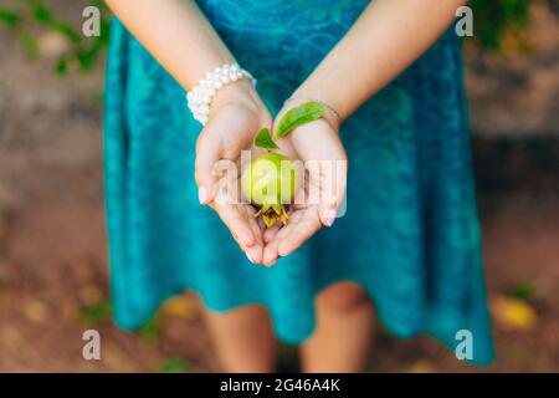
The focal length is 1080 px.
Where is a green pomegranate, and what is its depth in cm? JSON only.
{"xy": [276, 167], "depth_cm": 98.1}
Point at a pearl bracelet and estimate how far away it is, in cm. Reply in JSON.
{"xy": [213, 87], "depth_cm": 102.3}
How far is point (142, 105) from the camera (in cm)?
113.7
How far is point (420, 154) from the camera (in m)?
1.178
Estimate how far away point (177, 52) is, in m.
1.035
